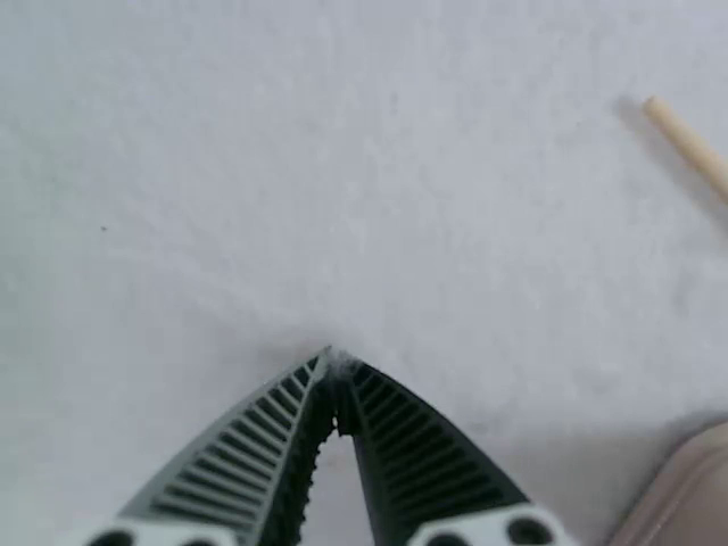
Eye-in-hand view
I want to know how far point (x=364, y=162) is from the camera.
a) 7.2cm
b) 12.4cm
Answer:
b) 12.4cm
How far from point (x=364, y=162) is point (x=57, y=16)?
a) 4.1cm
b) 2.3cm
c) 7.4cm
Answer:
c) 7.4cm
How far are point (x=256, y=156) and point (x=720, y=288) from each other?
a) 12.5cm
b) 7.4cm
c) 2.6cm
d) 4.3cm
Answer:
a) 12.5cm
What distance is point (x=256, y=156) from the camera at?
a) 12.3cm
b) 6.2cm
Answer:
a) 12.3cm
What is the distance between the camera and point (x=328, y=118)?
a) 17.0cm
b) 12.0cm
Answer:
b) 12.0cm
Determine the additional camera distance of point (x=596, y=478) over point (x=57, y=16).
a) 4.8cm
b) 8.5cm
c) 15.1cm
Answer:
a) 4.8cm
